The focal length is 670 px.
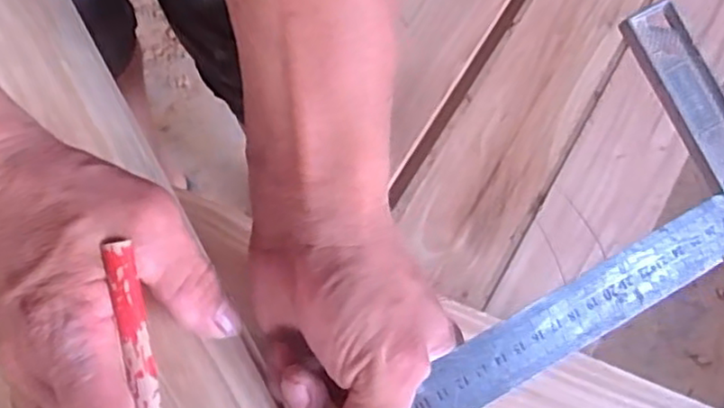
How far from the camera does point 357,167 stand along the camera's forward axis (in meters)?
0.269

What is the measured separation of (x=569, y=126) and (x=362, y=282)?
0.254 meters

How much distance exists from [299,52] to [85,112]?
14.2 centimetres

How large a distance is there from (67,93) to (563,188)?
0.298 m

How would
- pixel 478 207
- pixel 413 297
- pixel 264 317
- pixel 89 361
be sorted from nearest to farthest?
pixel 89 361
pixel 413 297
pixel 264 317
pixel 478 207

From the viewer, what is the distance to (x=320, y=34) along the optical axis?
263 millimetres

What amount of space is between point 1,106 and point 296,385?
162mm

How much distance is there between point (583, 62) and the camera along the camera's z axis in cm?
46.7

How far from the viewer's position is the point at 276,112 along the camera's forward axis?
0.894ft

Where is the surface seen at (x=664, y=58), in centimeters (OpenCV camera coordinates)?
(14.8, -7.1, 32.6)

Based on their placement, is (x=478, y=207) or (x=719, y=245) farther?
(x=478, y=207)

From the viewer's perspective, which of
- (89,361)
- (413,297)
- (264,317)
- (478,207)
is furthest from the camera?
(478,207)

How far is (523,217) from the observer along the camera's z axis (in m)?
0.428

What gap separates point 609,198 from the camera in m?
0.428

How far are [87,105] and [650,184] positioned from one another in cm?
34.1

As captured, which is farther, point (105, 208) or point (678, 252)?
point (678, 252)

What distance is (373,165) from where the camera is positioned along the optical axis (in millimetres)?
273

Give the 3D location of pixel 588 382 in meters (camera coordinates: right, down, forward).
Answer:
(0.118, 0.093, 0.341)

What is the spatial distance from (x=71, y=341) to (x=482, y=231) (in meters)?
0.260

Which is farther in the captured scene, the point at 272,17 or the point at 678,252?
the point at 678,252

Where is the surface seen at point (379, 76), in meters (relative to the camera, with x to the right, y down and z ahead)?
(0.007, -0.051, 0.273)

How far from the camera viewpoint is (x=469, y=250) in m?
0.421

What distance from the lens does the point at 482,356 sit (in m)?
0.291
